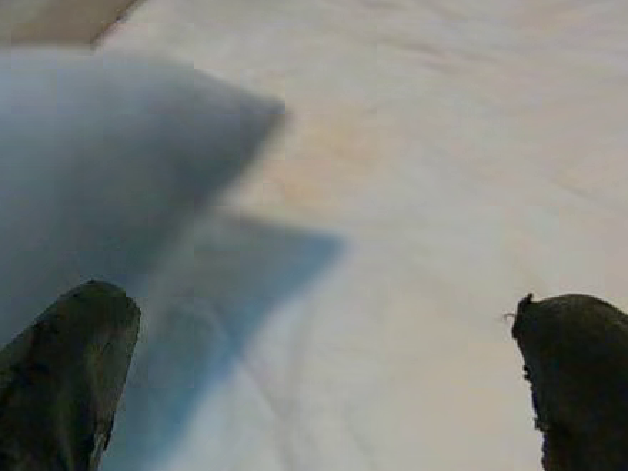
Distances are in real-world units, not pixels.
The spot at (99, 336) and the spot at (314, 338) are 0.236 metres apart.
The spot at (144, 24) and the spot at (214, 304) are 0.570 metres apart.
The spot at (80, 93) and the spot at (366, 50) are 0.356 metres apart.
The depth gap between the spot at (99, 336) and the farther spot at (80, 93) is 0.164 metres.
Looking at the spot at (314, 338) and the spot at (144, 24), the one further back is the spot at (144, 24).
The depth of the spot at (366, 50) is 0.551 metres.
